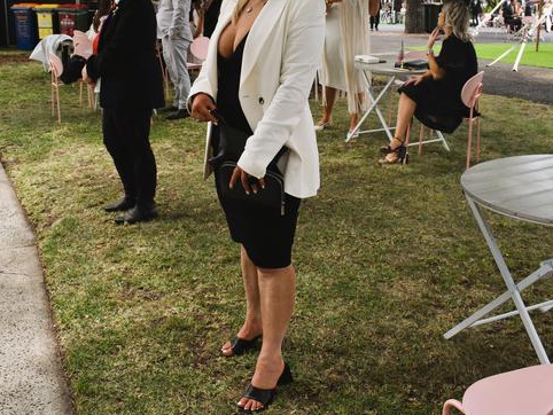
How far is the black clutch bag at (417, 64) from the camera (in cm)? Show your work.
Edges: (402, 66), (428, 64)
Real size ≈ 26.9 cm
Size in the image = √((428 − 402)² + (66 − 64)²) = 26 px
Focal length ≈ 680 px
Distance from the camera = focal length × real size ÷ size in the image = 680 × 26.9 ÷ 26 = 703.5 cm
